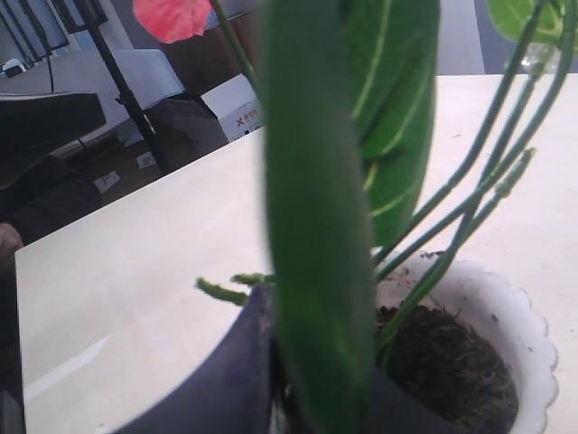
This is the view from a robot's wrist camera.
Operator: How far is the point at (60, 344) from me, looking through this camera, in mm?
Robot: approximately 389mm
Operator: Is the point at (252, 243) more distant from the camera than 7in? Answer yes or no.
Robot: yes
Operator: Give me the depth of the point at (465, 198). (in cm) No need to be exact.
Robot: approximately 38cm
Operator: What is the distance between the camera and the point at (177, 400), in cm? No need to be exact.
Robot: approximately 7cm
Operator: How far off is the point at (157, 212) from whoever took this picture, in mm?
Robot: approximately 576mm
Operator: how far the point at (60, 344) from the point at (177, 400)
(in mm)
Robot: approximately 382mm
